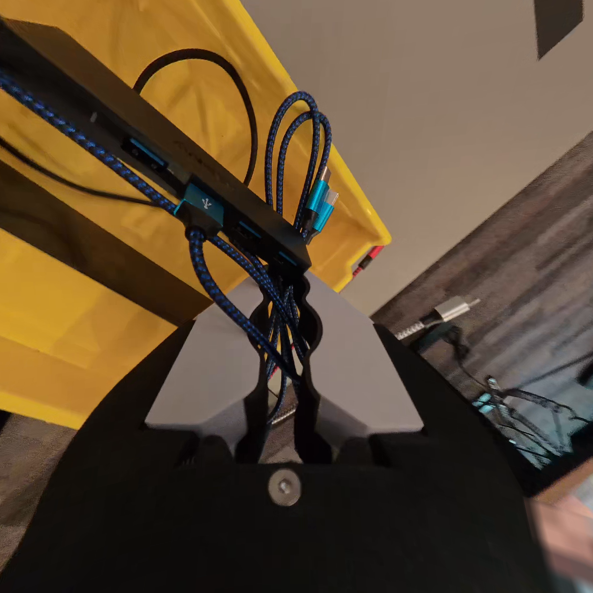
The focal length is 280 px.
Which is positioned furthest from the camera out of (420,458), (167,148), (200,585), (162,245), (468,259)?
(468,259)

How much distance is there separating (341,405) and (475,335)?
1983mm

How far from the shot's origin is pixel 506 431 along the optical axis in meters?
2.646

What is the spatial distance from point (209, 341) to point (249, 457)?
0.340 feet

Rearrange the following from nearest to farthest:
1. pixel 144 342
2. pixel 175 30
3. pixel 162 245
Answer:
pixel 175 30, pixel 162 245, pixel 144 342

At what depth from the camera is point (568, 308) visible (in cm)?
194.7

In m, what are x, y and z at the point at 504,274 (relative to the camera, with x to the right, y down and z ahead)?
(1.099, -0.117, 1.539)

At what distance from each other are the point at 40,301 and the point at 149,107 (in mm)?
218

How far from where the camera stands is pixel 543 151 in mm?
323

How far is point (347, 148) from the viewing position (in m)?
0.248

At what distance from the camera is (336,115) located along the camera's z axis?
0.761 ft

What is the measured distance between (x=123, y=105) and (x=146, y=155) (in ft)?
0.046

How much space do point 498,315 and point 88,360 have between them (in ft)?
6.620

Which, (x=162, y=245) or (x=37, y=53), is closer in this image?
(x=37, y=53)

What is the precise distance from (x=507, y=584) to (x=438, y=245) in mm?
343

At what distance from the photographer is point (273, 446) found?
163.5 cm

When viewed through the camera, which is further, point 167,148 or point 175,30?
point 175,30

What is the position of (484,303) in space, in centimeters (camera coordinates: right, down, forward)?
(103.9, 3.9, 160.5)

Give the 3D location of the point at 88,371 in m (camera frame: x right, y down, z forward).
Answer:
(-0.207, 0.074, 0.264)

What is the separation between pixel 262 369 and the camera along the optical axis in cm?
7.7

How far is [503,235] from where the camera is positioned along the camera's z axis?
4.551 ft

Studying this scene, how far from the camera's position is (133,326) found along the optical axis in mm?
259
